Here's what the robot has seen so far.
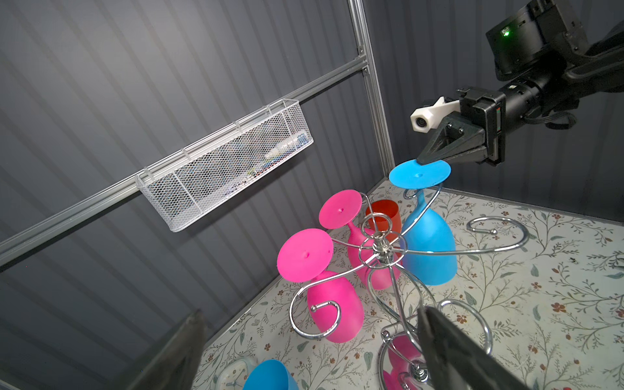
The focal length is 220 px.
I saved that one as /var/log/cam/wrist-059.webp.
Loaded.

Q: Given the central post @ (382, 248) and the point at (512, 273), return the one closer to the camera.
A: Looks like the central post @ (382, 248).
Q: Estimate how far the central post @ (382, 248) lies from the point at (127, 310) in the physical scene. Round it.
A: ~64 centimetres
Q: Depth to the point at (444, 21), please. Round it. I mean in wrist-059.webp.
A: Estimated at 57 centimetres.
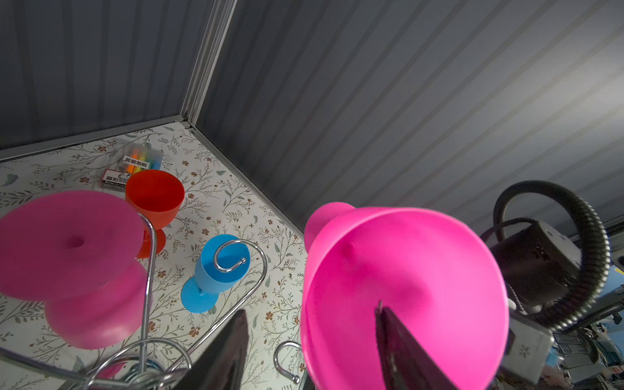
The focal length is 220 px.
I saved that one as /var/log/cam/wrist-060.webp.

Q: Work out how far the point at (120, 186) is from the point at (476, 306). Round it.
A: 63 centimetres or so.
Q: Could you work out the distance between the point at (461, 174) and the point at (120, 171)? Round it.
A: Close to 81 centimetres.
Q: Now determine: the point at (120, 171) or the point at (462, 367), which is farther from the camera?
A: The point at (120, 171).
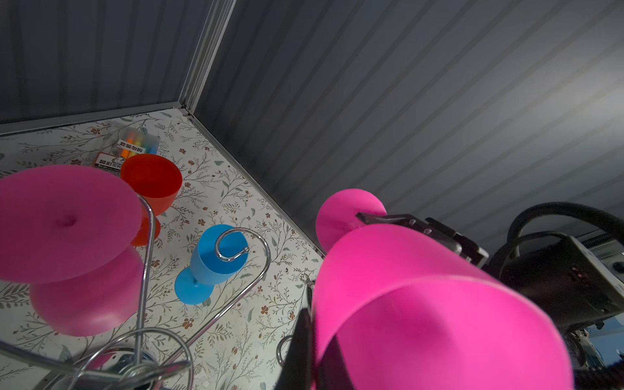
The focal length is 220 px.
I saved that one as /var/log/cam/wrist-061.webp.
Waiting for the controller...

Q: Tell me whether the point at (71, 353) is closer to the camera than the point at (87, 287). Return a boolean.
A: False
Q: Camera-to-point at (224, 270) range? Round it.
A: 34 centimetres.
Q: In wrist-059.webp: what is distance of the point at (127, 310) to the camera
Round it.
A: 54 centimetres.
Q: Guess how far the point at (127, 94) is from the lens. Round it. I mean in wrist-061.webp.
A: Somewhere near 57 centimetres.
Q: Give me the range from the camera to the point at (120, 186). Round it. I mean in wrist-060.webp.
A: 48 centimetres, roughly.
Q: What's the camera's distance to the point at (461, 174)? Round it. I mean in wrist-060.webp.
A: The depth is 55 centimetres.
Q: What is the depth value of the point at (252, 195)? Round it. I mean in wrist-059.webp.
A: 66 centimetres from the camera.
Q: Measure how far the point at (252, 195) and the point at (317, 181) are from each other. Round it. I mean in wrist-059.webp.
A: ~24 centimetres
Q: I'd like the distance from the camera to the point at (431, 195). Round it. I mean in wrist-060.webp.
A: 60 centimetres.
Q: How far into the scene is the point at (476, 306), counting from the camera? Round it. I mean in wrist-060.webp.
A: It's about 11 centimetres away.
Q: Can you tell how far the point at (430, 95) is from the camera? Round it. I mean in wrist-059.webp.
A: Depth: 70 centimetres.
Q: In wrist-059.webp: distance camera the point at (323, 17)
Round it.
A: Its depth is about 67 centimetres.
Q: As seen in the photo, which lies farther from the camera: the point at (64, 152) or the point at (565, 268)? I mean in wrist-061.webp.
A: It would be the point at (64, 152).
